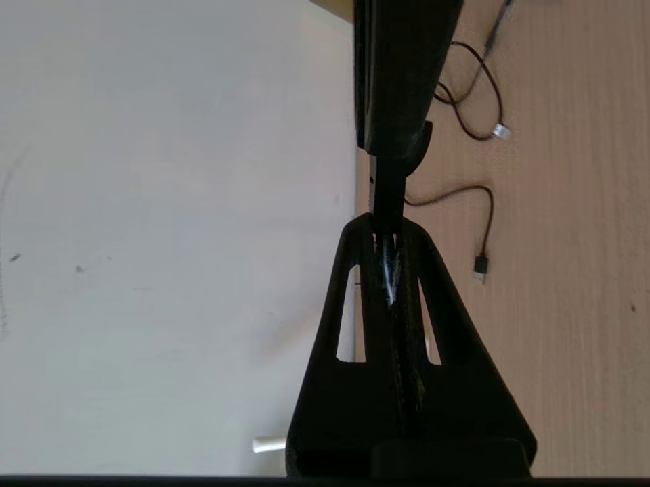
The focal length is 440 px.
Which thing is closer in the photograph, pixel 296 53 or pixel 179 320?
pixel 179 320

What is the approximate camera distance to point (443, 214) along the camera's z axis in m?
0.523

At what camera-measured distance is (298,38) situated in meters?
0.579

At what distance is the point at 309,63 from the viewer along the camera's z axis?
58.8 cm

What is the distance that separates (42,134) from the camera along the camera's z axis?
1.303 ft

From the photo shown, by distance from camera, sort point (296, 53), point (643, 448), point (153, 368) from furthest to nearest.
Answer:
point (296, 53)
point (153, 368)
point (643, 448)

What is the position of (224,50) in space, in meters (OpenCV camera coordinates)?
(-0.114, -0.221, 0.513)

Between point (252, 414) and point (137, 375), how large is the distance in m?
0.134

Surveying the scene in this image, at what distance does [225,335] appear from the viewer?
47.9 centimetres

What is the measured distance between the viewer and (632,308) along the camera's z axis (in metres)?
0.361

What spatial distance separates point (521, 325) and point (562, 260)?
3.03 inches

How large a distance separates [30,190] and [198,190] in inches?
5.81

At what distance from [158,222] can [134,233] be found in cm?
2.6

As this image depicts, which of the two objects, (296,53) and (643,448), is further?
(296,53)

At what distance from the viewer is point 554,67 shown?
43.0 cm

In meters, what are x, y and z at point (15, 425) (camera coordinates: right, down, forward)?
(-0.249, 0.147, 0.364)

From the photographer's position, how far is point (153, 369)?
1.416 ft

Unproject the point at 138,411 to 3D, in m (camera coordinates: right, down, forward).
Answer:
(-0.174, 0.158, 0.420)

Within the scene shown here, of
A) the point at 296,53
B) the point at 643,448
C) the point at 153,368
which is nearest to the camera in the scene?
the point at 643,448

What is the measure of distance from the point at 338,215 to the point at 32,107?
13.57 inches

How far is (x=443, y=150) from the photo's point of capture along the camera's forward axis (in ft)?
1.739

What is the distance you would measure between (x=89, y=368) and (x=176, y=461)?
0.412 ft

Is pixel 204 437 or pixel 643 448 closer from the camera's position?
pixel 643 448
